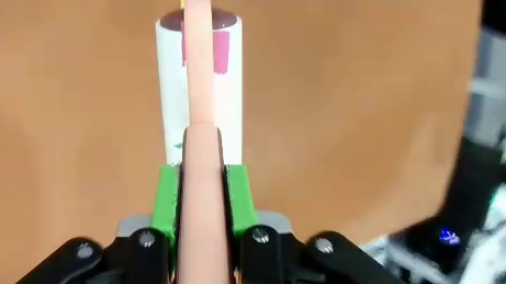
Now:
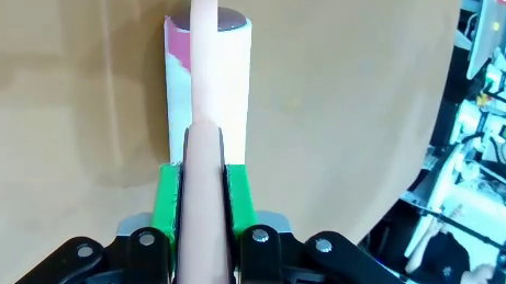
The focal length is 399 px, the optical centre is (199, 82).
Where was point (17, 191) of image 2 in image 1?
[145, 3]
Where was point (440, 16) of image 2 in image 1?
[446, 53]
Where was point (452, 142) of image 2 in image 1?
[487, 228]
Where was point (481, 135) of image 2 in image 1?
out of view
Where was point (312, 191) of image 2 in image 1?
[319, 131]
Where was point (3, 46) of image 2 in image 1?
out of view
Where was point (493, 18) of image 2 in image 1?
out of view
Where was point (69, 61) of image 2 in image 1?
out of view
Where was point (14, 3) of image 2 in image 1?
out of view
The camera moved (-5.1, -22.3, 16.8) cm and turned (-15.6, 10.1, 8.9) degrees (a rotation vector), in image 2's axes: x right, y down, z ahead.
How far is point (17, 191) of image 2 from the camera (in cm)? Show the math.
In image 1: (145, 3)
Lens distortion: too large to triangulate
Depth ~ 18.0 cm
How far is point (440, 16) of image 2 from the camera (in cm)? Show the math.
In image 1: (446, 53)
Lens distortion: too large to triangulate
Depth ~ 58.3 cm
